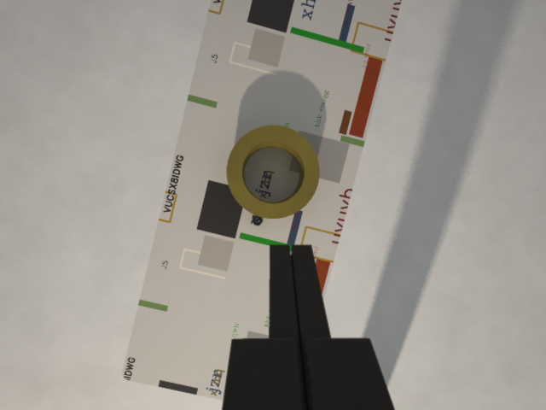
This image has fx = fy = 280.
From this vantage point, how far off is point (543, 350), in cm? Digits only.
41.7
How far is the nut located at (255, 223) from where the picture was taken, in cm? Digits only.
38.6
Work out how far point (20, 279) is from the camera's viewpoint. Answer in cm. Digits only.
38.4
